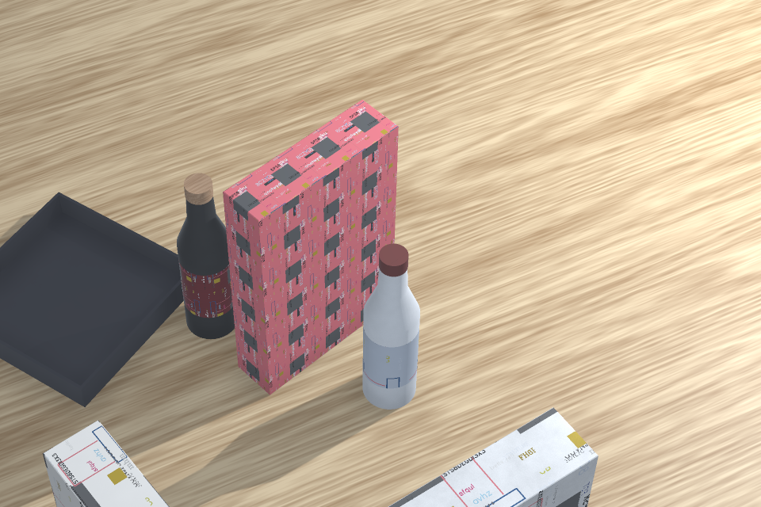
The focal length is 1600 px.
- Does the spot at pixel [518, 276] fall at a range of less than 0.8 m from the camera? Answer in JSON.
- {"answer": false}
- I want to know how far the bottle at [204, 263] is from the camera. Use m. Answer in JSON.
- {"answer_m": 1.73}
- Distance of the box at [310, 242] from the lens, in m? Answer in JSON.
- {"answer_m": 1.65}
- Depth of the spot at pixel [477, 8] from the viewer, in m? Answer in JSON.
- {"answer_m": 2.21}
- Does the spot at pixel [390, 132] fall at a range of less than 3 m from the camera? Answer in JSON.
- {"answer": true}
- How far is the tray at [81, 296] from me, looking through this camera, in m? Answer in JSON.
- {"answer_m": 1.87}
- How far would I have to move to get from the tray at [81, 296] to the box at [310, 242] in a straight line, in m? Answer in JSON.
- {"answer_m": 0.35}
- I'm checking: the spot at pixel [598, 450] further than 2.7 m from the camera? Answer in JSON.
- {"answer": false}
